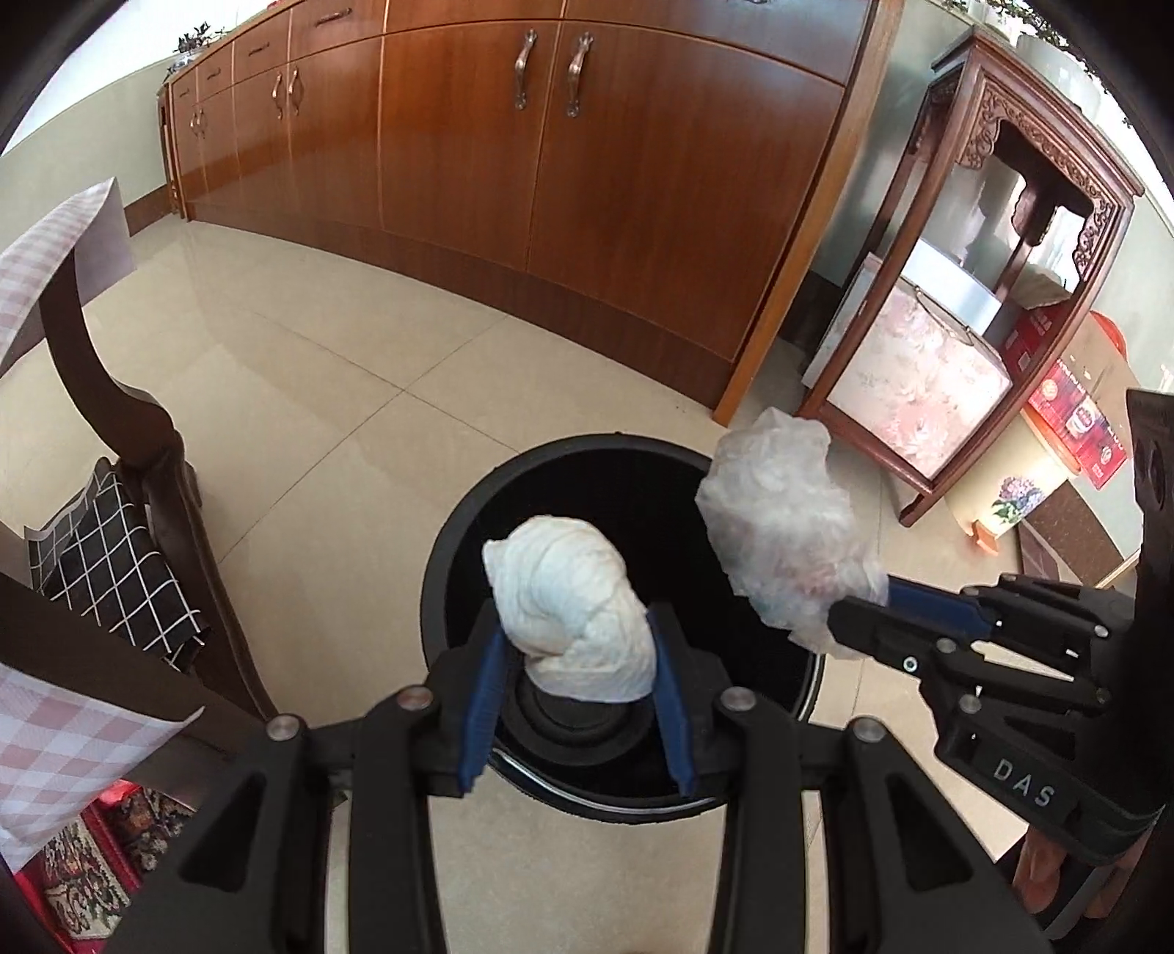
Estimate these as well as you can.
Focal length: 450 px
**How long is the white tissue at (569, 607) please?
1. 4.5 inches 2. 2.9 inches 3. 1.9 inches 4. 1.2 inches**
3

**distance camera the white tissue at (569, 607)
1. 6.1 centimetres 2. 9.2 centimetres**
2

